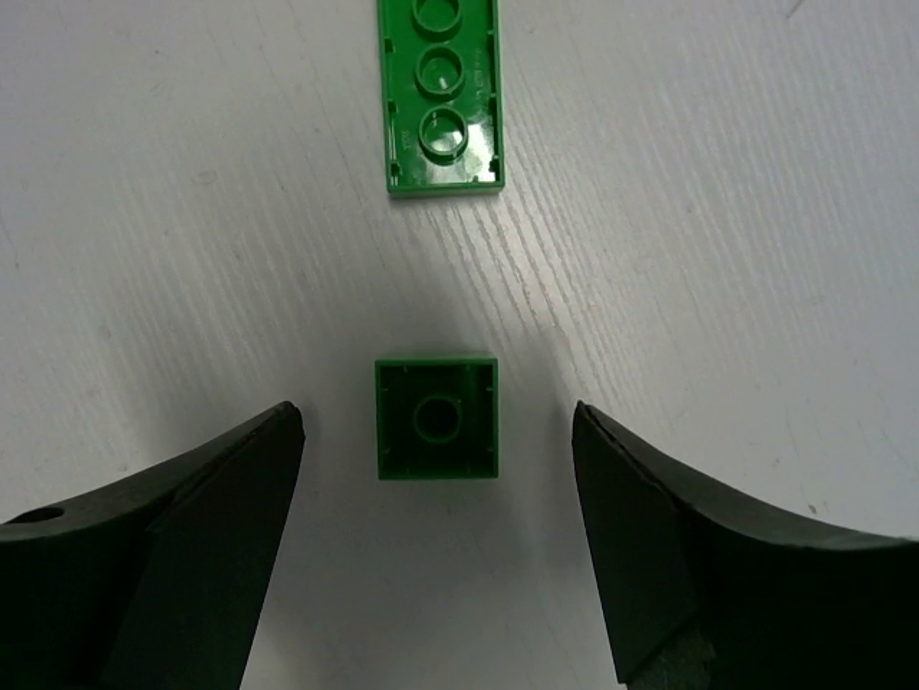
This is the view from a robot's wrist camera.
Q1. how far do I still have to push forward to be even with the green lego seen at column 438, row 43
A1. 0.073 metres.

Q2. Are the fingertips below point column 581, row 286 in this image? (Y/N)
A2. Y.

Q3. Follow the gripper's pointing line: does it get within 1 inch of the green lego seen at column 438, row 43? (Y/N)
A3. N.

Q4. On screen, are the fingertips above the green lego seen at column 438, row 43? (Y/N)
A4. N.

